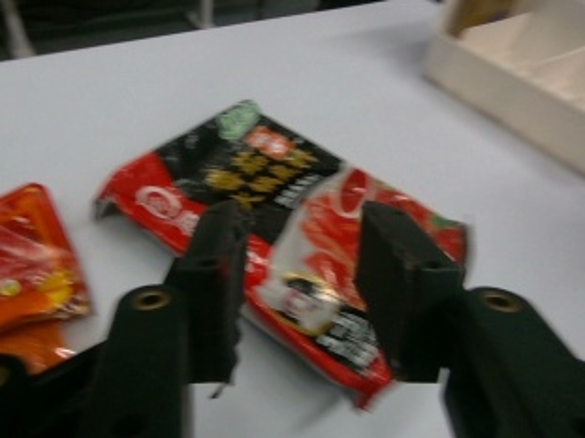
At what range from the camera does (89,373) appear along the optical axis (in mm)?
65

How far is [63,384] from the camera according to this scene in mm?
61

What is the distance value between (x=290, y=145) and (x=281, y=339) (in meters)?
0.154

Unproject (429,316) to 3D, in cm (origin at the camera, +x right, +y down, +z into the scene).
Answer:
(2.5, 1.8, 7.7)

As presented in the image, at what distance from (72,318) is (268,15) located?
7.014 feet

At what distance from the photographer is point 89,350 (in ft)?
0.220

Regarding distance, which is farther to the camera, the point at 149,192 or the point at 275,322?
the point at 149,192

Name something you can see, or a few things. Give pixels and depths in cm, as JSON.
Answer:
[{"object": "red-and-black sauce packet", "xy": [279, 230], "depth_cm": 24.1}]

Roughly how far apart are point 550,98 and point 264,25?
0.308 m

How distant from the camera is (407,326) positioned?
0.078 metres

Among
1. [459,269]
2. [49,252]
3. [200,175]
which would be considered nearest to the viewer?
[459,269]

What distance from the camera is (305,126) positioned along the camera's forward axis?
35.9 cm

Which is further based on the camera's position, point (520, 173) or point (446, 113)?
point (446, 113)

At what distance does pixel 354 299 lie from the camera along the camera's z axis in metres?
0.211

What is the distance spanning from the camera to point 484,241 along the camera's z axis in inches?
11.87

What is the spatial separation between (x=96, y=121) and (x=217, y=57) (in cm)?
15.4

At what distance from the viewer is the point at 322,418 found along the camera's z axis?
0.647ft

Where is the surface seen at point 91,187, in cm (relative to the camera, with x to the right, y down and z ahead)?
(-13.7, -2.2, 26.7)
